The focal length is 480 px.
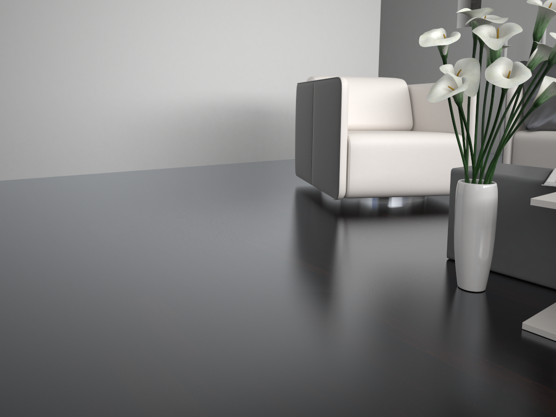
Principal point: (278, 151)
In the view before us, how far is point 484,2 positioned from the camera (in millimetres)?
5627

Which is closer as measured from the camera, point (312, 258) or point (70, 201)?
point (312, 258)

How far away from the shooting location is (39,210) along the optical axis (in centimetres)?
228

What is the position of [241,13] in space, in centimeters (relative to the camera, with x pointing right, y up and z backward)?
(-31, 118, -408)

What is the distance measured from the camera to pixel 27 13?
3.12 metres

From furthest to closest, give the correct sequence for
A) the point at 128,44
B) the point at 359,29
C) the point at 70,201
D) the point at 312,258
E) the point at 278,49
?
the point at 359,29, the point at 278,49, the point at 128,44, the point at 70,201, the point at 312,258

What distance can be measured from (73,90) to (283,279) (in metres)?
2.52

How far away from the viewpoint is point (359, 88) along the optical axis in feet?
9.78

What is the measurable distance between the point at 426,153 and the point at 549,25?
364cm

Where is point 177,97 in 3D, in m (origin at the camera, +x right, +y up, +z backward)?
(-0.80, 0.43, -3.80)

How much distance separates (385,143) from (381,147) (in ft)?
0.10

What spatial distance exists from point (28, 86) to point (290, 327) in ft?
9.10

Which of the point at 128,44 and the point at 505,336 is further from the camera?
the point at 128,44

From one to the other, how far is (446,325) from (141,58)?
3.05m

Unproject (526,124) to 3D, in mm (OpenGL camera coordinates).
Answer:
(1499, 160, -2879)

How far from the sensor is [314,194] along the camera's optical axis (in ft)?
9.19

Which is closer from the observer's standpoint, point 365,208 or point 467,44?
point 365,208

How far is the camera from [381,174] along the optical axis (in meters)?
2.39

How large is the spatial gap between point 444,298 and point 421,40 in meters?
0.69

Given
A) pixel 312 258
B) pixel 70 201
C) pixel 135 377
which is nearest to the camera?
pixel 135 377

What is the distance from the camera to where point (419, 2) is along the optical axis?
636cm

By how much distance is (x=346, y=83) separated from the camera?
7.58ft

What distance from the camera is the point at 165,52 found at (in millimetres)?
3710
